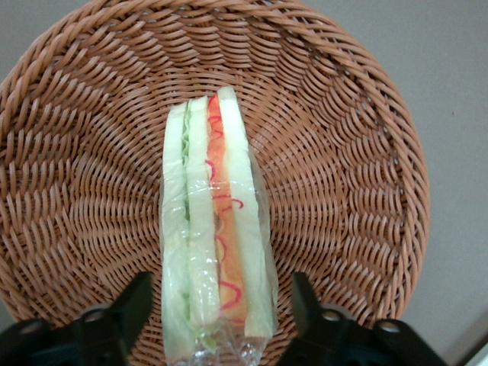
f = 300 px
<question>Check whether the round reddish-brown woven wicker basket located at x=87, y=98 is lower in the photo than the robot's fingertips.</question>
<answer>No.</answer>
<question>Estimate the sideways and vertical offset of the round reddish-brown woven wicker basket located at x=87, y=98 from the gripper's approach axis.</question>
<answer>9.9 cm left / 10.6 cm up.</answer>
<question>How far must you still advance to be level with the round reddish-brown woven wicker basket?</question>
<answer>6.2 cm.</answer>
